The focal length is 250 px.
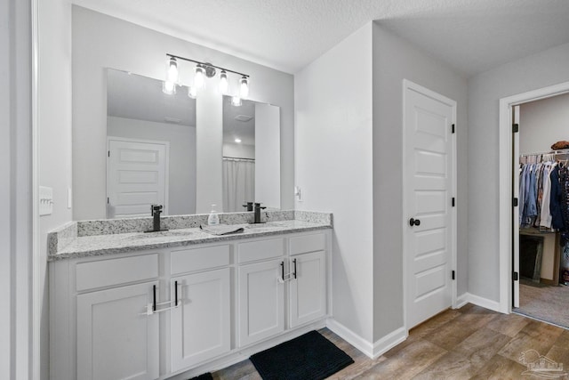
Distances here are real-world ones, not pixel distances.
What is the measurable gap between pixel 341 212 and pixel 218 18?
171 centimetres

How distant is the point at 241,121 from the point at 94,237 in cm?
144

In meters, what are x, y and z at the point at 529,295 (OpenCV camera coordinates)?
(2.66, 1.15, 2.67)

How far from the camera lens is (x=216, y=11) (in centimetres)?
167

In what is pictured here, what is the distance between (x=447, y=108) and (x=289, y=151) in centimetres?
158

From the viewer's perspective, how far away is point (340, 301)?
2.04 meters

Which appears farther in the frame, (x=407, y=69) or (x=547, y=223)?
(x=547, y=223)

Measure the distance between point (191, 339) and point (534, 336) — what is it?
2608mm

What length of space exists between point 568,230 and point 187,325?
416 cm

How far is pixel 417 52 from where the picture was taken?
82.5 inches

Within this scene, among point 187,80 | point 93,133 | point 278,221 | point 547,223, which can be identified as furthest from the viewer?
point 547,223

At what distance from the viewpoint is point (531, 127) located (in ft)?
11.0

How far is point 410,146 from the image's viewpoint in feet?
6.61

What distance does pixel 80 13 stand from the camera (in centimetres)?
163

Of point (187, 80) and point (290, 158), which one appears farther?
point (290, 158)

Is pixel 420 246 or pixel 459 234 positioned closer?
pixel 420 246

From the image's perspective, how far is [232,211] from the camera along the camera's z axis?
2.21 meters

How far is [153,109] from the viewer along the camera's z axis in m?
1.91

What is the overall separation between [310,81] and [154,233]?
1893 millimetres

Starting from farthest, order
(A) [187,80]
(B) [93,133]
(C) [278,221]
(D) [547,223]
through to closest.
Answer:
(D) [547,223] > (C) [278,221] > (A) [187,80] > (B) [93,133]

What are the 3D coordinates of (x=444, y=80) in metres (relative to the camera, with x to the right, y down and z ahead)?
(1.53, -1.05, 2.35)

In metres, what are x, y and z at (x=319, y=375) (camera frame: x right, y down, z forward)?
(0.23, 1.19, 1.58)

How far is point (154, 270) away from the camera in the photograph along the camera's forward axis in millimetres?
1387
